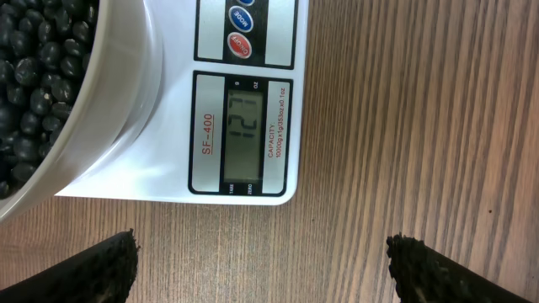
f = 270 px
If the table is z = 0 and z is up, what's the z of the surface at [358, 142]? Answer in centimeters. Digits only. 0.0
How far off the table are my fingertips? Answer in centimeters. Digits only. 8.2
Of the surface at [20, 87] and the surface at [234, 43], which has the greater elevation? surface at [20, 87]
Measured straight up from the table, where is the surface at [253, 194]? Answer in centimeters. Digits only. 1.9
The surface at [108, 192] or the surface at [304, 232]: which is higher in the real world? surface at [108, 192]
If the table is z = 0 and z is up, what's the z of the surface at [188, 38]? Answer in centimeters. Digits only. 2.2
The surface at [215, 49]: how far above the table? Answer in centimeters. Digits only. 2.1
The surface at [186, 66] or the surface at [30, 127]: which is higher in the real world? surface at [30, 127]
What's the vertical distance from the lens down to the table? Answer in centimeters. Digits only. 17.4
